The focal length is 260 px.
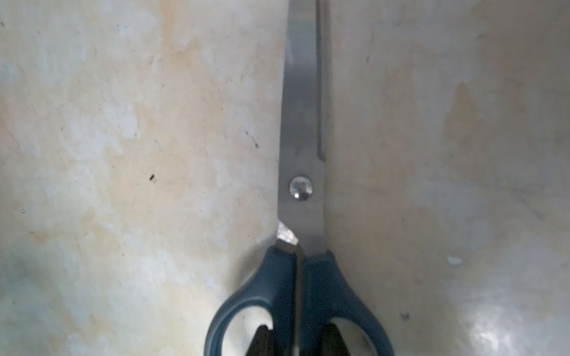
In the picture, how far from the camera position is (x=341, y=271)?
8.1 cm

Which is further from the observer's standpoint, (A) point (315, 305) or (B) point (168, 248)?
(B) point (168, 248)

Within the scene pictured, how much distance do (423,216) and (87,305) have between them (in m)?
0.164

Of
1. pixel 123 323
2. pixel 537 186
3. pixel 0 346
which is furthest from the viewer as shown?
pixel 0 346

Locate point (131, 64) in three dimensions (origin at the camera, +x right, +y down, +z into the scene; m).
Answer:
(-0.058, -0.039, 0.099)

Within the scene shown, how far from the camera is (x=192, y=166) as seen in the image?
9.7 cm

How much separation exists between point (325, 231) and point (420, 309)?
3.5cm

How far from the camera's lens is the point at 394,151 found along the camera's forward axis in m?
0.073

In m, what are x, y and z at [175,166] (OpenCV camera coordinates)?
(-0.042, -0.004, 0.100)

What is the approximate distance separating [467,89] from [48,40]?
0.155 metres

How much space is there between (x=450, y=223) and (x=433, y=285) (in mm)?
18

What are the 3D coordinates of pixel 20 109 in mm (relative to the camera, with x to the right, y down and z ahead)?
(-127, -30, 124)

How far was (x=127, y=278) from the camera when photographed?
0.389ft

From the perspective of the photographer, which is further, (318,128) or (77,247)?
(77,247)

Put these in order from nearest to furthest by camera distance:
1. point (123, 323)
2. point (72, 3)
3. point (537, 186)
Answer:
point (537, 186) → point (72, 3) → point (123, 323)

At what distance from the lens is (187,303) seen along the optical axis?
0.108 metres

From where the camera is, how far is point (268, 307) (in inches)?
3.11

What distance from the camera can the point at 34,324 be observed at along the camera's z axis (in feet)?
0.500

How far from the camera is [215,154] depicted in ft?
0.305

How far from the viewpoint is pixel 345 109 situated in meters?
0.077

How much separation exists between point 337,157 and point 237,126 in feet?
0.115

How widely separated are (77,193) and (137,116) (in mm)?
53

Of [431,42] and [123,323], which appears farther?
[123,323]
